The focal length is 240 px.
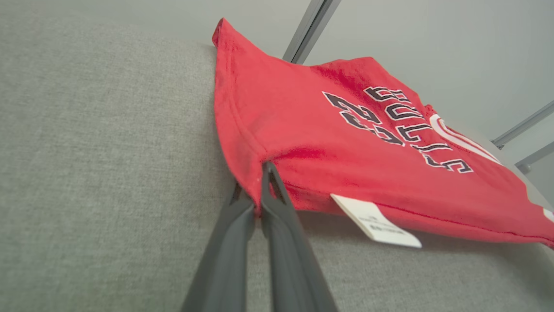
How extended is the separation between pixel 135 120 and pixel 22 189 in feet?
0.24

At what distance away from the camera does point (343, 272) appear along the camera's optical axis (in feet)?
0.50

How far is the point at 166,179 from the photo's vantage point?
0.461 ft

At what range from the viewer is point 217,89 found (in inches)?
7.88

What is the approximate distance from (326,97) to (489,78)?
81.8cm

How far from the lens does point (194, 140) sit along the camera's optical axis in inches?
6.59

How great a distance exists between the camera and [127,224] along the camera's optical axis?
0.385ft

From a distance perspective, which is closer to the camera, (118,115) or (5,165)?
(5,165)

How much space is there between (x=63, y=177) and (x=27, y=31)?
162mm

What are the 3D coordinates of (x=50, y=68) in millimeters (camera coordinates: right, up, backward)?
(-167, 64, -159)

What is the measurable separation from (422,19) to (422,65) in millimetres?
150

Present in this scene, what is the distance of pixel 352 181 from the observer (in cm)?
17.2

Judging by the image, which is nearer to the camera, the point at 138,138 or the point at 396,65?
the point at 138,138

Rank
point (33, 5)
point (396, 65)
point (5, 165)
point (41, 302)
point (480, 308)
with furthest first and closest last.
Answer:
point (396, 65) → point (33, 5) → point (480, 308) → point (5, 165) → point (41, 302)

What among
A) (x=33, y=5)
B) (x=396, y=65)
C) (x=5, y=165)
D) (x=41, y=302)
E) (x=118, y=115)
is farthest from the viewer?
(x=396, y=65)

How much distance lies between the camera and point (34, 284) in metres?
0.09

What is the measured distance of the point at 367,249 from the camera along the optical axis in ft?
0.56

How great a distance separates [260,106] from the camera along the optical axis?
20.5cm

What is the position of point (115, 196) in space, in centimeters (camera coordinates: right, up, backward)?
(-8.8, -2.2, -12.3)

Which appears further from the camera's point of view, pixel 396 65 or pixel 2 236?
pixel 396 65

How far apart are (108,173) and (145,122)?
0.05m

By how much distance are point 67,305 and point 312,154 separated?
15.5 centimetres

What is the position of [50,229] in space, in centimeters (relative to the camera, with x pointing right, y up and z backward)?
(-10.6, -3.5, -10.2)
